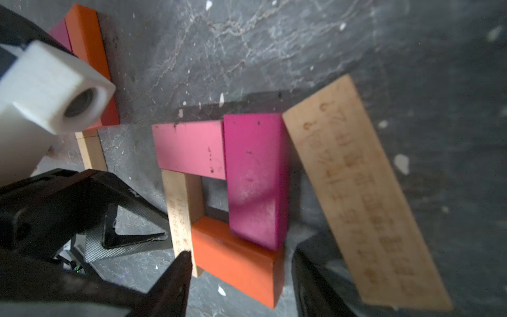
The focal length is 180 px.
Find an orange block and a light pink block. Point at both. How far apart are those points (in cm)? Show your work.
Orange block: pixel (249, 266), depth ≈ 9.6 cm
Light pink block: pixel (189, 143), depth ≈ 10.1 cm
Difference across the image ≈ 7.1 cm
Depth difference = 10.1 - 9.6 = 0.5 cm
Total distance = sqrt(difference across the image^2 + depth difference^2) = sqrt(7.1^2 + 0.5^2) = 7.1 cm
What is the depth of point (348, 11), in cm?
6.3
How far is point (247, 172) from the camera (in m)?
0.084
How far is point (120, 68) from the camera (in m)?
0.151
